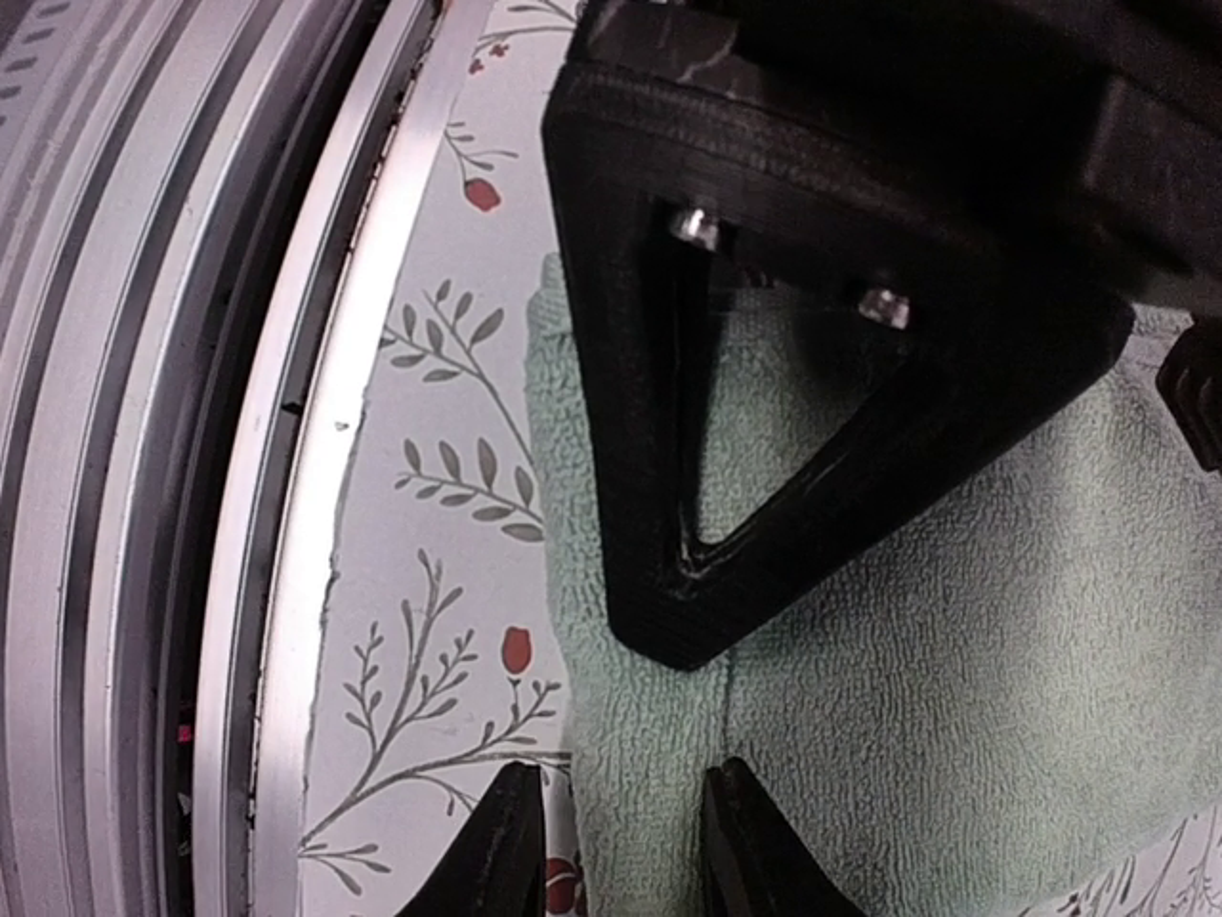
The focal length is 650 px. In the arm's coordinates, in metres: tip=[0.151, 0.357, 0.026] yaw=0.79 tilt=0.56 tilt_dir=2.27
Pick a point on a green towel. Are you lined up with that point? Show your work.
Green towel: at (978, 721)
Where the gripper would land: (618, 763)
Error right in the picture ≈ 0.069 m
Error up in the picture ≈ 0.001 m
Picture right, in the arm's axes = (cos(yaw), sin(yaw)) = (cos(0.79), sin(0.79)) = (0.704, 0.710)
Picture up, in the arm's axes = (-sin(yaw), cos(yaw)) = (-0.710, 0.704)
Move = error right × picture right + error up × picture up = 0.069 × (0.704, 0.710) + 0.001 × (-0.710, 0.704) = (0.048, 0.050) m
New position = tip + move = (0.151, 0.357) + (0.048, 0.050) = (0.199, 0.407) m
Distance to move = √(0.048² + 0.050²) = 0.069 m
Lined up (within 0.02 m)? 0.069 ≥ 0.02, so no
